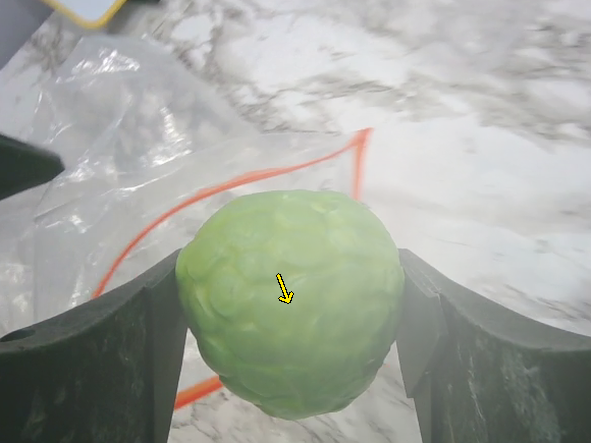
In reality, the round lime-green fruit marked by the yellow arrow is six centimetres wide.
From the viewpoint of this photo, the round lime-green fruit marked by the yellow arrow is ten centimetres away.
